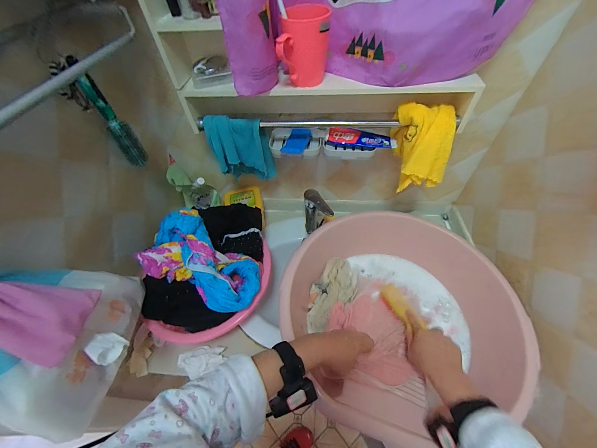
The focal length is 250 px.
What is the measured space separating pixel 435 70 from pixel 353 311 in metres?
0.506

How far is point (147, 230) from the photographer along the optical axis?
68.7 cm

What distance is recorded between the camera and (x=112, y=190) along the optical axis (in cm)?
58.0

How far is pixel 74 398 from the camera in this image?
0.403 metres

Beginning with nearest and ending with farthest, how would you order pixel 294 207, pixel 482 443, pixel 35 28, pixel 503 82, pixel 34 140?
pixel 482 443 < pixel 34 140 < pixel 35 28 < pixel 503 82 < pixel 294 207

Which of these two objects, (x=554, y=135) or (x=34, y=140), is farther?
(x=554, y=135)

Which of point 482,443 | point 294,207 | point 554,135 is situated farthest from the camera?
point 294,207

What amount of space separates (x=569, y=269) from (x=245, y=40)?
683 mm

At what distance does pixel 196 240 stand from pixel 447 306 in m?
0.608

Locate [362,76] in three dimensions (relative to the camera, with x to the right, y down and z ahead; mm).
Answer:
(124, -286, 490)

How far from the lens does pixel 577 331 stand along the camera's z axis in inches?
17.09

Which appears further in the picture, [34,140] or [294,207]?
[294,207]

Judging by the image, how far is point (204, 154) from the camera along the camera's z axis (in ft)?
2.567

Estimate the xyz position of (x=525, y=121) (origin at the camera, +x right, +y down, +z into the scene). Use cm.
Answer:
(48.9, -22.0, 54.3)

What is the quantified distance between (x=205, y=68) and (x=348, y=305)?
0.592 meters

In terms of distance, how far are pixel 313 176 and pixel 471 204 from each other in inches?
18.43

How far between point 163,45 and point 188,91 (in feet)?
0.294

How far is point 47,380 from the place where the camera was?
35.5 centimetres

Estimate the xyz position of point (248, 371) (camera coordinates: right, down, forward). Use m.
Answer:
(-0.064, 0.190, 0.326)

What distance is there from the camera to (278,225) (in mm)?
823

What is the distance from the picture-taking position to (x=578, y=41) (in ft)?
1.416

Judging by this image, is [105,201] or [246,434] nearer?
[246,434]

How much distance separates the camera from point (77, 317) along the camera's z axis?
0.361 metres
